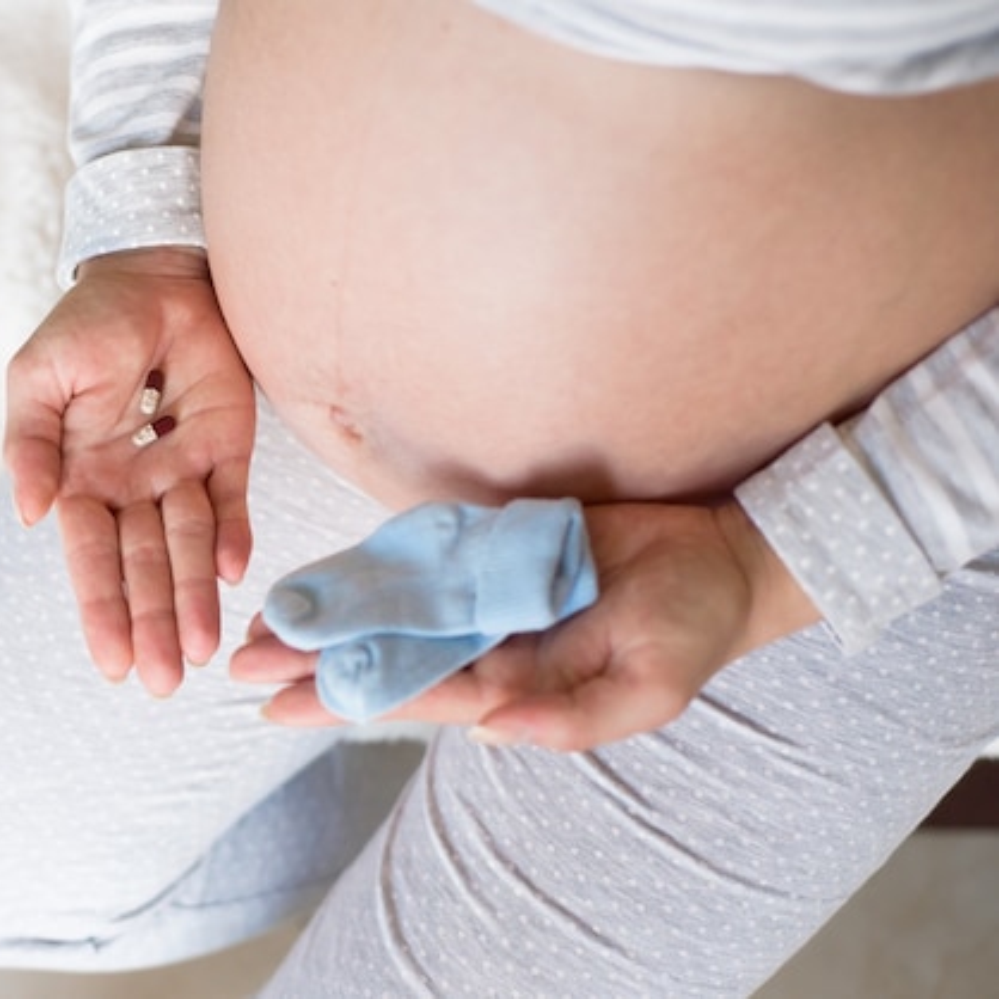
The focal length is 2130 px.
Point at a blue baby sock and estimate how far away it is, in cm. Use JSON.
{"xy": [431, 596], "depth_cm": 74.3}
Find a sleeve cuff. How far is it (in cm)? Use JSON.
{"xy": [840, 538], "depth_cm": 77.8}
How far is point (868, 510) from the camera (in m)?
0.776
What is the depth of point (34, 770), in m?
0.986
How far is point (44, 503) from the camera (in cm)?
83.5
